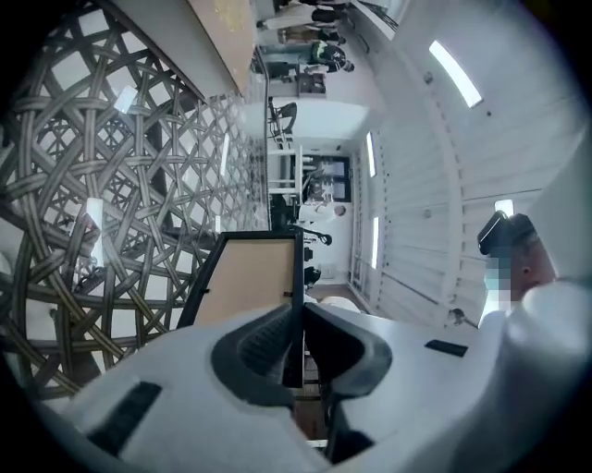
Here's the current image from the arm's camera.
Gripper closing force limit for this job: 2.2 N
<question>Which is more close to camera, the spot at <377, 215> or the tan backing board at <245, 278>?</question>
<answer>the tan backing board at <245, 278></answer>
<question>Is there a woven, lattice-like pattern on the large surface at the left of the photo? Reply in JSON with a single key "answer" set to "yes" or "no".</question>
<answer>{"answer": "yes"}</answer>
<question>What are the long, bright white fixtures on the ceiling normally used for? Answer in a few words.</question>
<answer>lighting the room</answer>
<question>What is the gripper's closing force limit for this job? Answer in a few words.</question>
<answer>2.2 N</answer>
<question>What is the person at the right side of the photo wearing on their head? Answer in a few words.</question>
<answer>a black headset</answer>
